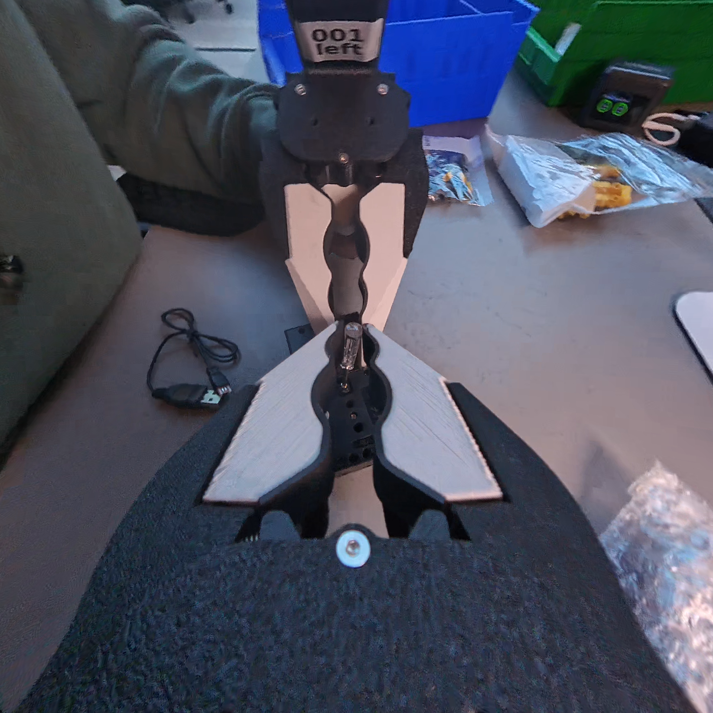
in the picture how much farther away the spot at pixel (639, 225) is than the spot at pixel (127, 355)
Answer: 0.076 metres.
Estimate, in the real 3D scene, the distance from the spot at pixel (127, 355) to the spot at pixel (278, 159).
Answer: 0.186 metres.
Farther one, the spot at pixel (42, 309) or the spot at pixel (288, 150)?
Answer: The spot at pixel (42, 309).
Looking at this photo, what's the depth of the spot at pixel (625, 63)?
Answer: 0.360 metres.
